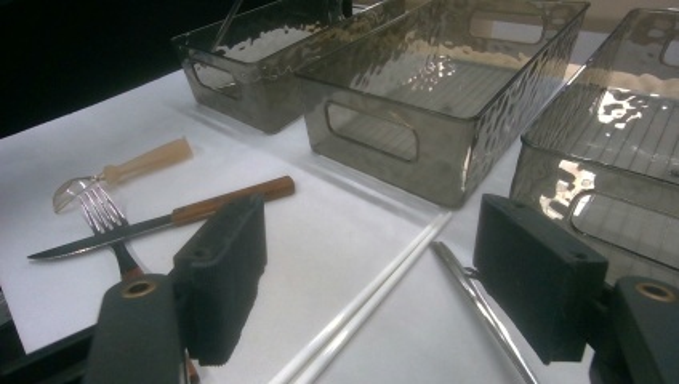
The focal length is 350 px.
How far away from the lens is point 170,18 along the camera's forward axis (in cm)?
54.4

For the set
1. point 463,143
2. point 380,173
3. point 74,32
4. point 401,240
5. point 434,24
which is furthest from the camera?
point 74,32

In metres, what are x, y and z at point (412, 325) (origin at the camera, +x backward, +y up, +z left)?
(-0.193, -0.074, -0.041)

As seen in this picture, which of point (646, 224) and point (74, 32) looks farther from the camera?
point (74, 32)

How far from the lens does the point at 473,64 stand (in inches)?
16.98

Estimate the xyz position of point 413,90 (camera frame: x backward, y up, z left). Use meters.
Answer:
(-0.396, 0.116, -0.086)

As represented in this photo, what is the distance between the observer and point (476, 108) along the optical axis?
1.165 feet

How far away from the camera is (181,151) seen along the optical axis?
339mm

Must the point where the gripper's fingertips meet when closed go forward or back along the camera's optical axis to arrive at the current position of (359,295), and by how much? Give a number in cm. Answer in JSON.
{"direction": "forward", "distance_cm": 9.8}

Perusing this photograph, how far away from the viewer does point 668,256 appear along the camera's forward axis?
20.6 centimetres

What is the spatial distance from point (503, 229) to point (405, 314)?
0.417 feet

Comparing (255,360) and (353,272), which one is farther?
(353,272)

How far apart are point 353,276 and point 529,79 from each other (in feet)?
0.653

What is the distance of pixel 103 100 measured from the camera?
0.511m

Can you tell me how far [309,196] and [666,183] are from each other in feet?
0.697

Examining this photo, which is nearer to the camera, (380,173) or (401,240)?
(401,240)

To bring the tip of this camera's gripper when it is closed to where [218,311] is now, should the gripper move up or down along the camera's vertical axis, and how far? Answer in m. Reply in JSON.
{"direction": "down", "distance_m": 0.017}

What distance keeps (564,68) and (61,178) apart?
522mm

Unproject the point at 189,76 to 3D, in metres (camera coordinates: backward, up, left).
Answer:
(-0.404, 0.135, 0.174)

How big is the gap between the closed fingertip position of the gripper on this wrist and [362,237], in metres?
0.135

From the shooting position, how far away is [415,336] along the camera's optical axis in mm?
188

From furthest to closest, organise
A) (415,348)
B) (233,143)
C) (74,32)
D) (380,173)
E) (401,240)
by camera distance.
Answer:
(74,32), (233,143), (380,173), (401,240), (415,348)

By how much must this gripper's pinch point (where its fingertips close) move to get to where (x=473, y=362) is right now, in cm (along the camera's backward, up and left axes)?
(-6.3, -8.0, -5.9)

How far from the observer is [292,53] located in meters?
0.334

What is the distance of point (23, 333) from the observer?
0.704 ft

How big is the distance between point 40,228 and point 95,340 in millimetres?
319

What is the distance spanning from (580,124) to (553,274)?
0.302m
